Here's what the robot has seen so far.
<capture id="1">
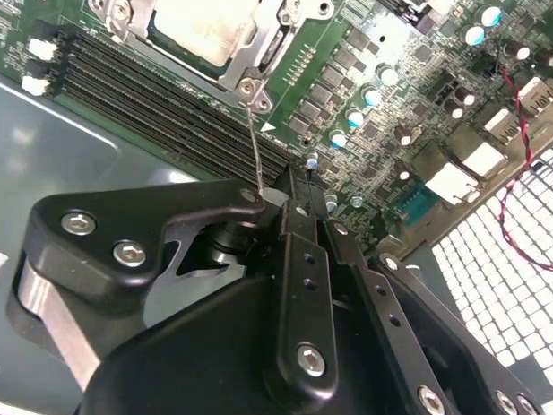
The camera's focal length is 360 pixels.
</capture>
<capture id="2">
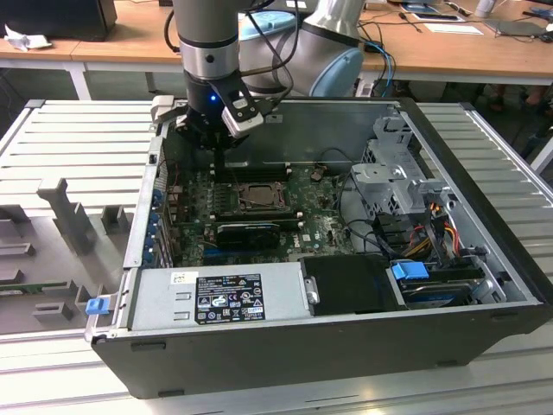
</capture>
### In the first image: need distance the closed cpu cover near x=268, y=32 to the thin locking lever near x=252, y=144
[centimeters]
6.1

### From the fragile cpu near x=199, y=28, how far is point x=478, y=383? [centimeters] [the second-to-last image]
17.3

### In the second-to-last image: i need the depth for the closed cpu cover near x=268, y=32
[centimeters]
16.8

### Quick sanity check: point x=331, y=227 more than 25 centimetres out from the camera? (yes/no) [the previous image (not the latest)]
No

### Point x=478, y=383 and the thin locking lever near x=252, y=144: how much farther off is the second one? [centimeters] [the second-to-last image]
12.6

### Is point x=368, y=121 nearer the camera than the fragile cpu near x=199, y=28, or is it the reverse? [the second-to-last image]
fragile cpu near x=199, y=28

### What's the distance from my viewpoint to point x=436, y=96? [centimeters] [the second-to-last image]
17.6

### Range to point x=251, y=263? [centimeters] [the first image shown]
11.2

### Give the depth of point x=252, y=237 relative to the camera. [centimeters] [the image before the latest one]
11.1

